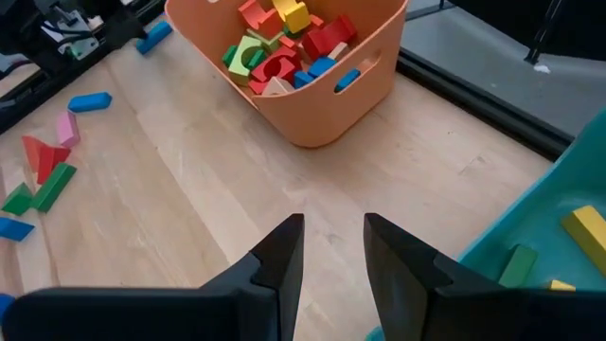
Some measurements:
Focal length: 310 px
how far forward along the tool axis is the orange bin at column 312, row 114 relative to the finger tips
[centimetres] Approx. 19.7 centimetres.
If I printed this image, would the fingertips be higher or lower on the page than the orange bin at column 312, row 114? Lower.
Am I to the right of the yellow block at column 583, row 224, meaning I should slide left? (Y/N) N.
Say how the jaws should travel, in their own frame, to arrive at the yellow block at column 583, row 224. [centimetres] Right: 20.4 centimetres, down: 6.5 centimetres and forward: 11.0 centimetres.
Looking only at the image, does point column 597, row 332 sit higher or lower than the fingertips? Lower.
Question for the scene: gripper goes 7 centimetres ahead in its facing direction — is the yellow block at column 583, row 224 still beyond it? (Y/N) Y.
